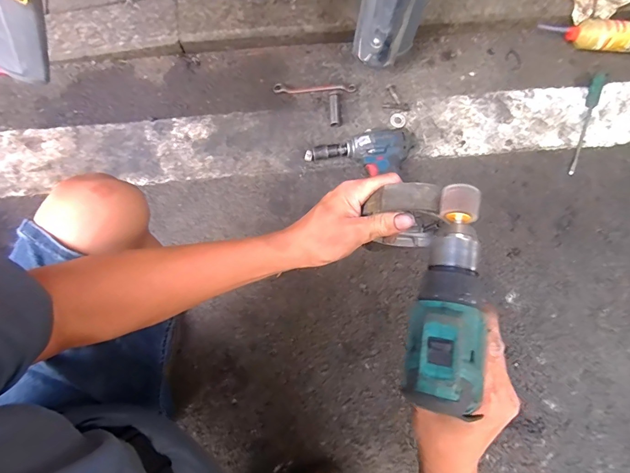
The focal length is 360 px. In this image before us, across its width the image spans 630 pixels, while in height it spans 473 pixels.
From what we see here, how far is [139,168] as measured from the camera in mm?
766

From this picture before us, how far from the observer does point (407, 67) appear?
0.842 meters

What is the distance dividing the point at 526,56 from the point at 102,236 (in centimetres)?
96.8

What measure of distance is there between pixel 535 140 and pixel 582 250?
260 millimetres

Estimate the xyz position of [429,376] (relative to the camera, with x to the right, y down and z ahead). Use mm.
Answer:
(78, 96, 243)

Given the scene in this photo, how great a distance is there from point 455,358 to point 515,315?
0.589 metres

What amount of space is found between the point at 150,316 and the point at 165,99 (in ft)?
2.084

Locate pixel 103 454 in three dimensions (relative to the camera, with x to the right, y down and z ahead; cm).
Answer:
(-14.0, 14.5, 23.6)

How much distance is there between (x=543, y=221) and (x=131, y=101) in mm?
950

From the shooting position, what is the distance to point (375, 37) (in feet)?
2.297

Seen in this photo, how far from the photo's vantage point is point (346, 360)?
0.704m

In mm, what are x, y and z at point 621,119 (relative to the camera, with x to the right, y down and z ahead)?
(707, -270, 821)

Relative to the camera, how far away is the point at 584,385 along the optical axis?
70.4 cm

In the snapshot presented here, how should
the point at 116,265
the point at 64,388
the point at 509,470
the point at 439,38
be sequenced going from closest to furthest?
the point at 116,265, the point at 64,388, the point at 509,470, the point at 439,38

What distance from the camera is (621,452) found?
675mm

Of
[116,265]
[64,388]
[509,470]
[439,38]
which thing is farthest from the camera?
[439,38]

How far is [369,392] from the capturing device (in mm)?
687

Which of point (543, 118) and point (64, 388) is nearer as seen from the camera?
point (64, 388)

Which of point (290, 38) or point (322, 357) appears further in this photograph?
point (290, 38)

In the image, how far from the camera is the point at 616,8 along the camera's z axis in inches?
32.11

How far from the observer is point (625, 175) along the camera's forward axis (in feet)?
2.593

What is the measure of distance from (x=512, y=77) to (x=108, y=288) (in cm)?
93.6

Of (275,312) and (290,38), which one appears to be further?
(290,38)
